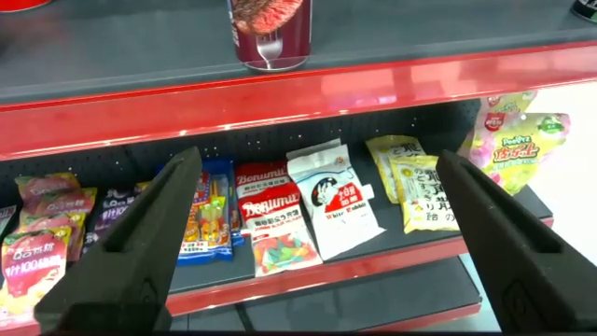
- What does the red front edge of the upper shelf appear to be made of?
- Painted metal
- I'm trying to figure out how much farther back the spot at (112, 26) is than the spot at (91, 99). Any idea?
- Roughly 7.7 cm
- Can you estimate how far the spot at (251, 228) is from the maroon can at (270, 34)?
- Roughly 42.9 cm
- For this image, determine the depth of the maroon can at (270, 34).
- Roughly 21.8 cm
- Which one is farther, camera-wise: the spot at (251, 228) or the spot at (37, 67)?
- The spot at (251, 228)
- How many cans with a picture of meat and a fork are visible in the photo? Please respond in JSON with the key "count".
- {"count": 1}
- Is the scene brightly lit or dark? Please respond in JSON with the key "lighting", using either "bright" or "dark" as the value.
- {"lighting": "bright"}
